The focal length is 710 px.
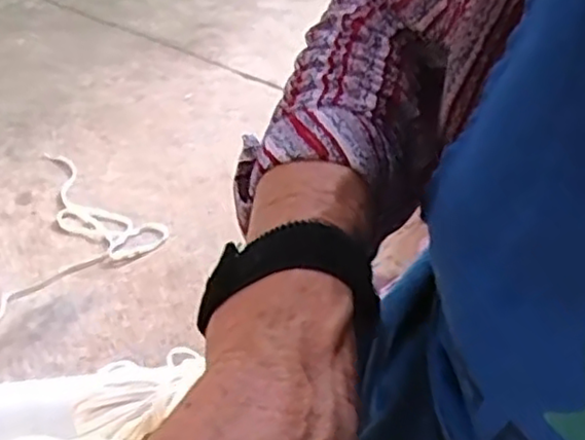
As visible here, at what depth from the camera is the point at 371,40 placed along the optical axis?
0.312 meters

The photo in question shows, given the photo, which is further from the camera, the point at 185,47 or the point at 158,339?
the point at 185,47

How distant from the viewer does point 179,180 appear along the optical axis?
127.7 centimetres

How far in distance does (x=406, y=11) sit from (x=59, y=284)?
0.784 metres

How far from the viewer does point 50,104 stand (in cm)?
143.5

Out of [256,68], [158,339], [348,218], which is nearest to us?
[348,218]

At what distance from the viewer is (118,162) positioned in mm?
1274

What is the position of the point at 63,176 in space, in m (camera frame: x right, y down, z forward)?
(-0.395, -0.075, 1.199)

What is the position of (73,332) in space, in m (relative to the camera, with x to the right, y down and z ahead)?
(-0.280, 0.143, 0.905)

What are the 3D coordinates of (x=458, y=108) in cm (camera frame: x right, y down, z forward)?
(7.2, -4.9, 31.0)

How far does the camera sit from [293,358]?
0.215 m

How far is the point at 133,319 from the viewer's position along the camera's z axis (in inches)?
36.61

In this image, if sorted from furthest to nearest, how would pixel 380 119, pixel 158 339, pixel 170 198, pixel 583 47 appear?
pixel 170 198 → pixel 158 339 → pixel 380 119 → pixel 583 47

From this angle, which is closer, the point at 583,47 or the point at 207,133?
the point at 583,47

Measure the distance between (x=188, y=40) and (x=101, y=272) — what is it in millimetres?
1101

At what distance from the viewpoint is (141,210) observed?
1.167m

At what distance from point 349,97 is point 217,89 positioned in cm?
137.0

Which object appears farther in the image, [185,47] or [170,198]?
[185,47]

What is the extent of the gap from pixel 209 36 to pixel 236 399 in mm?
1904

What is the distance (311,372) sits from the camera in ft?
0.707

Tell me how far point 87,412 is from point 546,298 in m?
0.560

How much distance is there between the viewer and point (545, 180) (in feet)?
0.767
